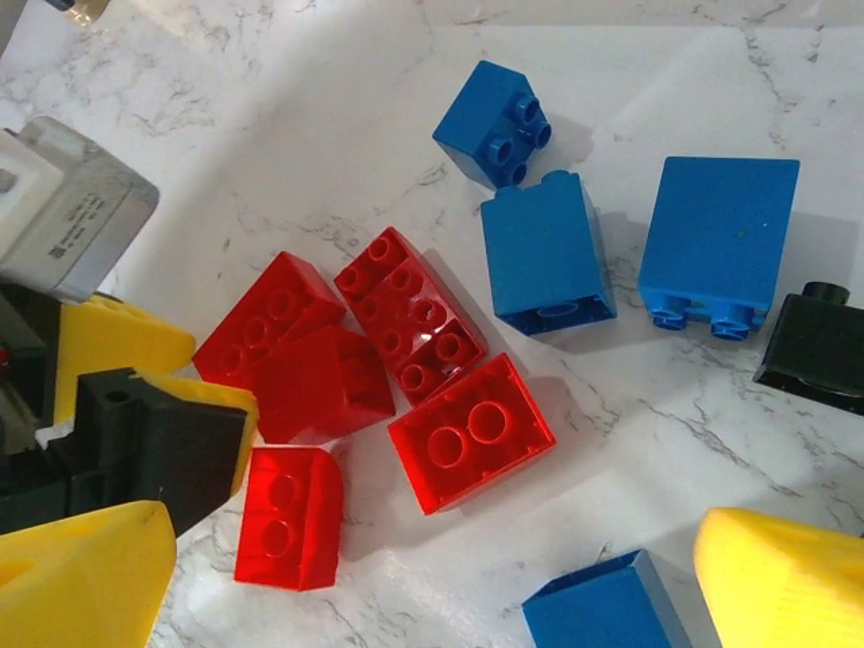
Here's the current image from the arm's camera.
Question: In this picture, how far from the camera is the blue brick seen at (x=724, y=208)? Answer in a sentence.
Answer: The blue brick seen at (x=724, y=208) sits about 0.136 m away.

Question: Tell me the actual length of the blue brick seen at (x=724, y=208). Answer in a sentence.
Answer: I'd put the blue brick seen at (x=724, y=208) at 0.044 m.

